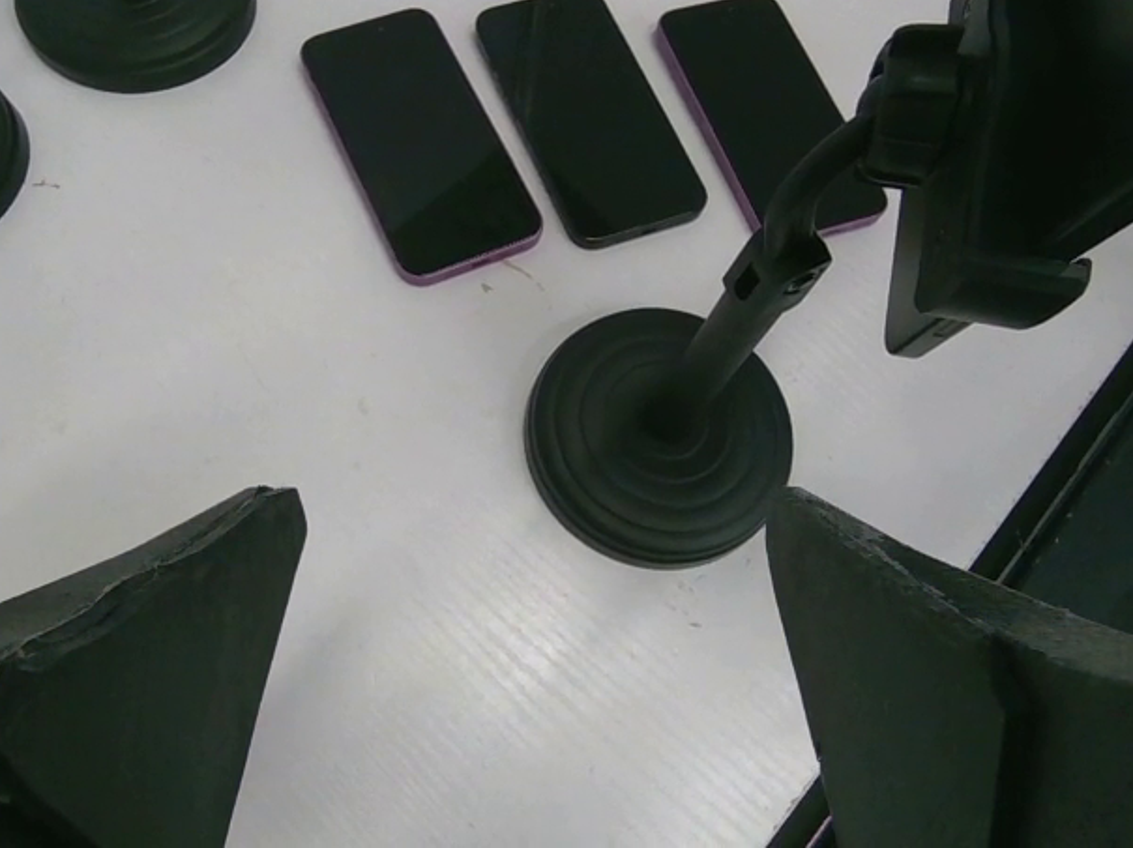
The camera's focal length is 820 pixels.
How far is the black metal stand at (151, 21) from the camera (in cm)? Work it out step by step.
True span: about 10.7 cm
Opposite edges: (19, 21), (251, 21)
Apparent span = 251 - 19 = 232 px
Distance from the camera = focal length * true span / apparent span = 820 * 10.7 / 232 = 37.8 cm
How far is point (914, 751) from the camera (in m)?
0.090
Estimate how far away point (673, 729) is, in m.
0.306
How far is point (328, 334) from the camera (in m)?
0.352
